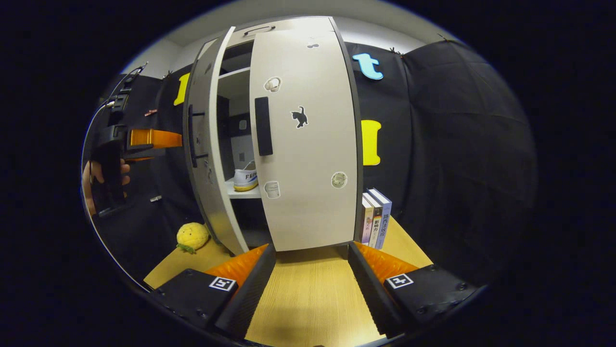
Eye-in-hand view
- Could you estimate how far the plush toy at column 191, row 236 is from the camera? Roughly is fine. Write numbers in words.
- Five hundred four millimetres
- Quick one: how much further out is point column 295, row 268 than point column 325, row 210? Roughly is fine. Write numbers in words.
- Sixty-seven millimetres
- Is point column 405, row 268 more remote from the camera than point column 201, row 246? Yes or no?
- No
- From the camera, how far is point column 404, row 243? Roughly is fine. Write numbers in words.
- Five hundred eleven millimetres
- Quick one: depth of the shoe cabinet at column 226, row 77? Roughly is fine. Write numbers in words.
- Three hundred fifty-seven millimetres
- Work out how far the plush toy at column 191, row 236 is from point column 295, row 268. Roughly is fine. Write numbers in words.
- Five hundred one millimetres
